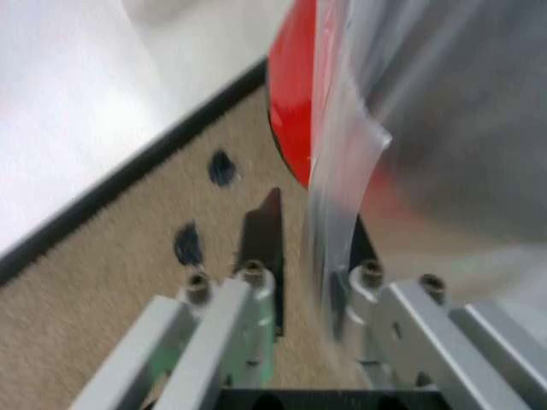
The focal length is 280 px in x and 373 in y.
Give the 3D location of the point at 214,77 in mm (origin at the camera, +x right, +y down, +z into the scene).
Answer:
(-94, -161, 460)

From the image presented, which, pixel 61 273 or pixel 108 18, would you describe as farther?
pixel 61 273

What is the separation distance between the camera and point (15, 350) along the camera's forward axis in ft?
1.529

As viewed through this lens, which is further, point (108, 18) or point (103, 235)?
point (103, 235)

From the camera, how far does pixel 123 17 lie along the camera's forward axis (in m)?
0.309

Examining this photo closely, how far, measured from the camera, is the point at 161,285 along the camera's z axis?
1.613 feet

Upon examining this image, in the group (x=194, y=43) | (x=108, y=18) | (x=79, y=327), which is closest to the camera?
(x=108, y=18)

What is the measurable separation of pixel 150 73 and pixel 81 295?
0.326 meters

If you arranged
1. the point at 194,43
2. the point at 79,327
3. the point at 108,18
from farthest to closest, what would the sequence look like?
the point at 79,327 > the point at 194,43 > the point at 108,18

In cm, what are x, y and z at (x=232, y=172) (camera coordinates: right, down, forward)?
(-7.7, -4.9, 53.9)

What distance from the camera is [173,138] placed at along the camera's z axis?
489 millimetres

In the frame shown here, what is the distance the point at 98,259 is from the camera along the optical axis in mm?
498

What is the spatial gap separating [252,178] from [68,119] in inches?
11.60

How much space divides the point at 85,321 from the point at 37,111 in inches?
11.28

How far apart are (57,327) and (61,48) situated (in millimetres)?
367

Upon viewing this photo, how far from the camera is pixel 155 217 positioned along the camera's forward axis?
516 millimetres

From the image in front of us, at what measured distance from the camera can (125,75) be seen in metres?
0.356

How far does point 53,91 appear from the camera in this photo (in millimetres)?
313

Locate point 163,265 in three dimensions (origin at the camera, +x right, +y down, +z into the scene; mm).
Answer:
(-195, 80, 499)

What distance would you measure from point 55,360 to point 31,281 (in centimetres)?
11.7

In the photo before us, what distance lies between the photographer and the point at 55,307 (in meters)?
0.481

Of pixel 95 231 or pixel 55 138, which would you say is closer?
pixel 55 138

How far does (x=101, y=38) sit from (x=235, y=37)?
191 millimetres
